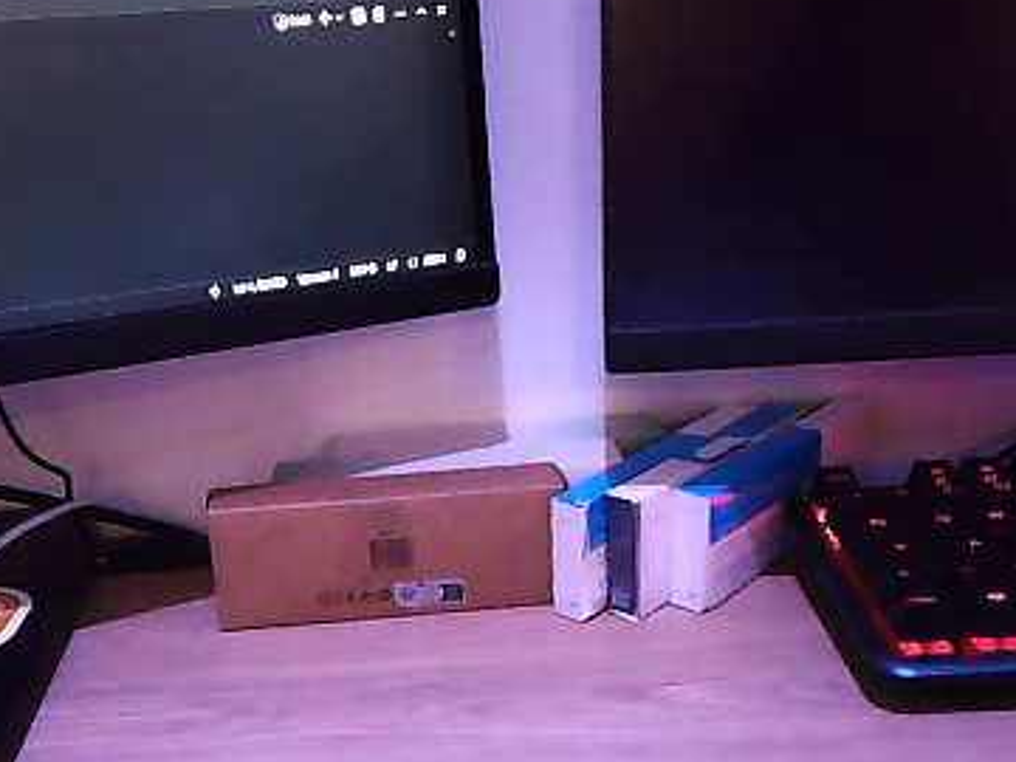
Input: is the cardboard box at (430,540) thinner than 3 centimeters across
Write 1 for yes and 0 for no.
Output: 0
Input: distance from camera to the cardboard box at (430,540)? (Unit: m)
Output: 0.516 meters
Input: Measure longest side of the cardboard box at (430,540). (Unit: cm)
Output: 13.7 centimeters
